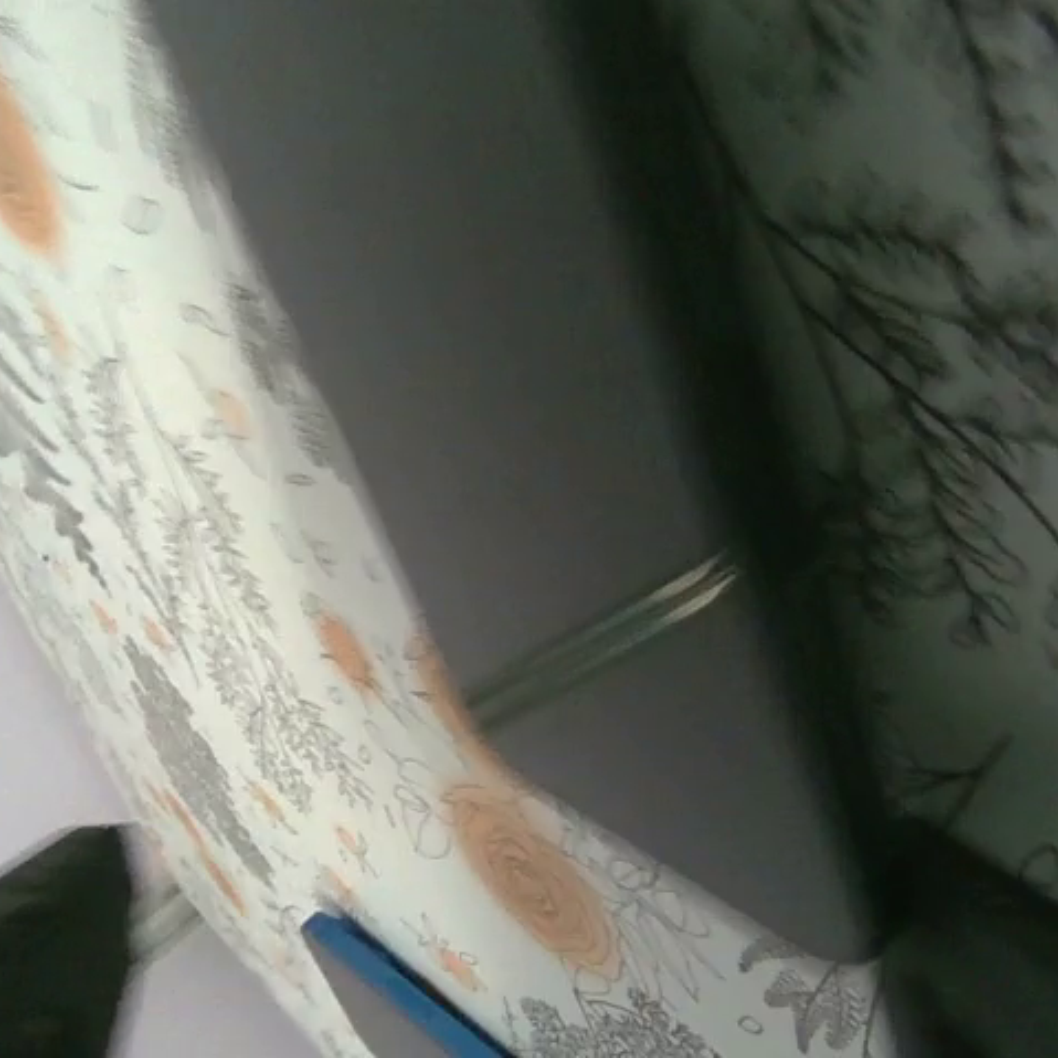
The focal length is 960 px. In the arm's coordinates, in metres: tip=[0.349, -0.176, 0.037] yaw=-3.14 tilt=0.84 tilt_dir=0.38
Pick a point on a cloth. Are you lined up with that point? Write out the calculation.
Cloth: at (206, 573)
Where the gripper would land if it went straight down: (686, 702)
Error right in the picture ≈ -0.126 m
Error up in the picture ≈ -0.063 m (measured in the arm's xy plane; from this camera angle, the point appears above the landing spot)
Picture right, in the arm's axes = (cos(yaw), sin(yaw)) = (cos(-3.14), sin(-3.14)) = (-1.000, -0.002)
Picture up, in the arm's axes = (-sin(yaw), cos(yaw)) = (0.002, -1.000)
Move = error right * picture right + error up * picture up = -0.126 * (-1.000, -0.002) + (-0.063) * (0.002, -1.000) = (0.126, 0.063) m
Target = tip + move = (0.349, -0.176) + (0.126, 0.063) = (0.475, -0.113) m
Length of the move = sqrt(0.126^2 + 0.063^2) = 0.141 m
Lined up (within 0.02 m)? 0.141 >= 0.02, so no
